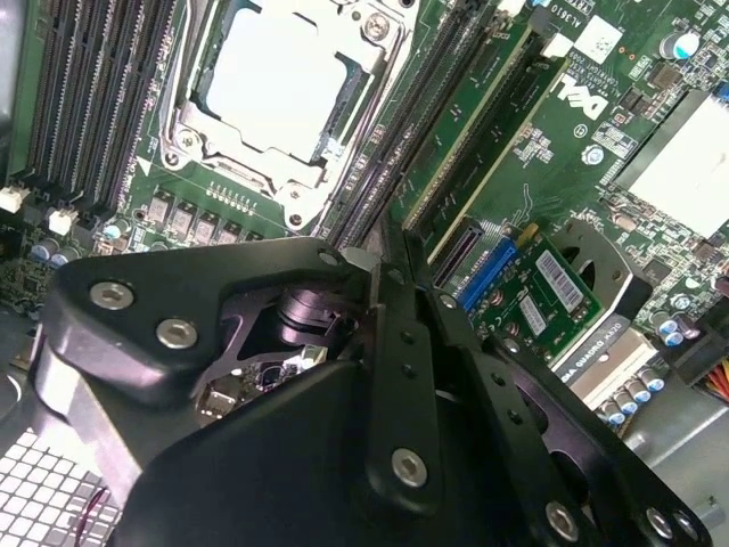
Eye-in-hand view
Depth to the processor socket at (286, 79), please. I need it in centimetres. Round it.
16 cm.
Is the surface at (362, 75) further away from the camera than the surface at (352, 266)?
Yes.
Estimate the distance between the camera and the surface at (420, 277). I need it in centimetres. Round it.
14 cm.
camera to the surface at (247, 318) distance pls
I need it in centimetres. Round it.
10 cm.
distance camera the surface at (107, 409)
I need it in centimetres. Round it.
7 cm.
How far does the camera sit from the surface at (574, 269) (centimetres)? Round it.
15 cm.
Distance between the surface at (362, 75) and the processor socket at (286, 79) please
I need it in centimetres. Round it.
3 cm.
